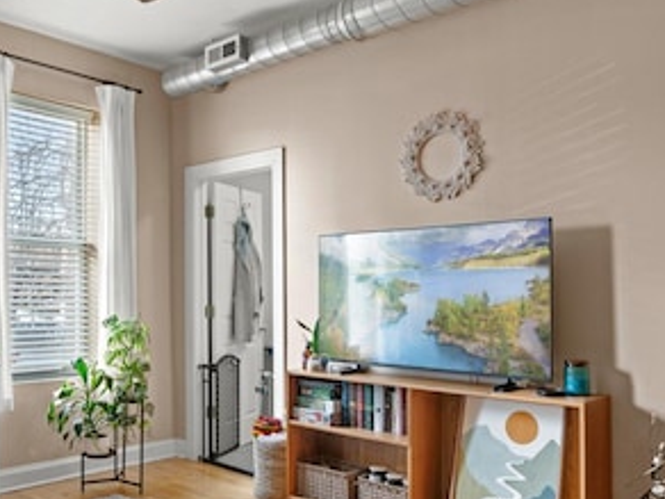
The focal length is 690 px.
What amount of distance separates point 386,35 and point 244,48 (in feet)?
3.02

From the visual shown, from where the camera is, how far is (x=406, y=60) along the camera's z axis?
13.6 feet

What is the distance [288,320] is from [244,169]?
1.12 m

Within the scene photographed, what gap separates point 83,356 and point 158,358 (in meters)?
0.65

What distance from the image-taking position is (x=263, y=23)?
4.63 m

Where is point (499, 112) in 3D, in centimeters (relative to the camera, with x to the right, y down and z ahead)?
(81, -69, 382)

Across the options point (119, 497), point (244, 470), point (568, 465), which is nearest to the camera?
point (568, 465)

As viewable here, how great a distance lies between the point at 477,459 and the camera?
354 cm

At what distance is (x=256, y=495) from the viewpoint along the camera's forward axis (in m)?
4.20

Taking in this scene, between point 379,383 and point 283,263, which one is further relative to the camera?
point 283,263

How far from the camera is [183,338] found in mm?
5285

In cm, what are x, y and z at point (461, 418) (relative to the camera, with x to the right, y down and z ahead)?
(63, 87, 371)

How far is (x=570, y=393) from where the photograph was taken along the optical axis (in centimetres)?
333

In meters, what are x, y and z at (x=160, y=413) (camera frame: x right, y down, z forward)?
(-1.33, 1.27, 5.15)

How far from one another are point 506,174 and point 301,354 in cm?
166

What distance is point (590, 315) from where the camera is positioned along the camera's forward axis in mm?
3504

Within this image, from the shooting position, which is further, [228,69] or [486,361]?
[228,69]

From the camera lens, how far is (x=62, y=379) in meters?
4.53

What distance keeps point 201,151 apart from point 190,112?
0.34 metres

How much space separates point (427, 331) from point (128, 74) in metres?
3.01

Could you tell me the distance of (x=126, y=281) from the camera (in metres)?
4.80

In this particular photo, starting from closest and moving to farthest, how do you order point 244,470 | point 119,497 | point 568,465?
point 568,465
point 119,497
point 244,470

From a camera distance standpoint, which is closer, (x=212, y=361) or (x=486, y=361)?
(x=486, y=361)
